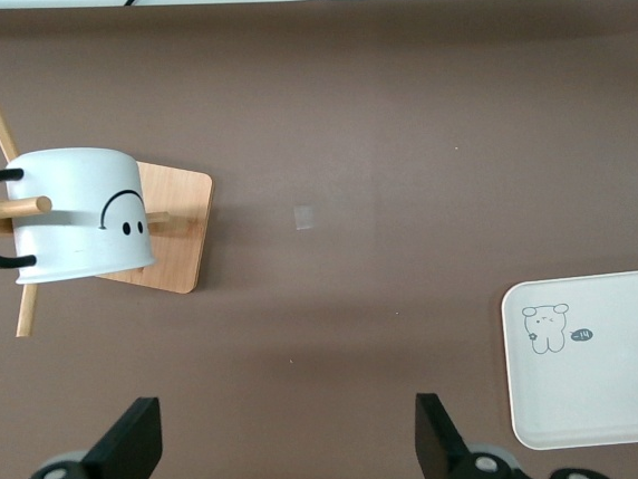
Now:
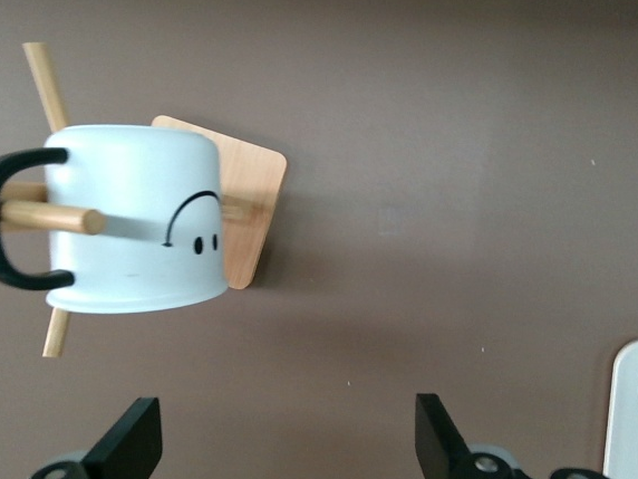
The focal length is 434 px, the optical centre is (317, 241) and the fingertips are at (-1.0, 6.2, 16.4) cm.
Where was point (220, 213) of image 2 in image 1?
[142, 209]
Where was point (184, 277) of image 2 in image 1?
[118, 251]
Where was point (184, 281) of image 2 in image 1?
[119, 254]
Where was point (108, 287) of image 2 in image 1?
[62, 261]
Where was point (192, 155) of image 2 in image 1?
[115, 164]
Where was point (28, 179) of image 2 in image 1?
out of view
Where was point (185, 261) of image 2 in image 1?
[118, 240]
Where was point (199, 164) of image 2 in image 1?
[120, 170]
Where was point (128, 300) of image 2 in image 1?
[78, 269]
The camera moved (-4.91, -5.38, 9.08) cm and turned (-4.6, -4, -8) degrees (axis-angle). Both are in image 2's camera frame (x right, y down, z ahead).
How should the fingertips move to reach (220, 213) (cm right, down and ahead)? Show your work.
Same point in image 1: (142, 209)
Lens distortion: small
With the camera's turn undone = (142, 209) rotated by (4.6, 4, 8) degrees = (183, 153)
Shift in y = 153 - 213 = -60 px
Pixels from centre = 153 - 241 = -88 px
Depth = (focal length · move down - pixels from centre · move ahead) / shift = (434 · (-5.38) - (-88) · 9.08) / (-60) = (-2334.92 - (-799.04)) / (-60) = -1535.88 / (-60) = 25.6 cm
Right of the camera = (x - centre x) · depth / focal length = (220 - 317) · 25.6 / 434 = -5.7 cm
Down from the camera = (y - centre y) · depth / focal length = (213 - 241) · 25.6 / 434 = -1.7 cm
From the fingertips = (right, down, depth) - fingertips = (-5.7, -1.7, 25.6) - (-1.0, 6.2, 16.4) = (-4.7, -7.9, 9.2) cm
If I closed now, would that point be between the fingertips? no
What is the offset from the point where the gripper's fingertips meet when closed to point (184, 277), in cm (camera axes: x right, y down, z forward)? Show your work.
Same point in image 1: (118, 251)
Lens distortion: small
With the camera's turn undone = (118, 251) rotated by (4.6, 4, 8) degrees = (156, 191)
Shift in y = 191 - 277 = -86 px
Pixels from centre = 191 - 241 = -50 px
Depth = (focal length · move down - pixels from centre · move ahead) / shift = (434 · (-5.38) - (-50) · 9.08) / (-86) = (-2334.92 - (-454)) / (-86) = -1880.92 / (-86) = 21.9 cm
Right of the camera = (x - centre x) · depth / focal length = (184 - 317) · 21.9 / 434 = -6.7 cm
Down from the camera = (y - centre y) · depth / focal length = (277 - 241) · 21.9 / 434 = 1.8 cm
From the fingertips = (right, down, depth) - fingertips = (-6.7, 1.8, 21.9) - (-1.0, 6.2, 16.4) = (-5.7, -4.4, 5.5) cm
If I closed now, would that point be between the fingertips? no
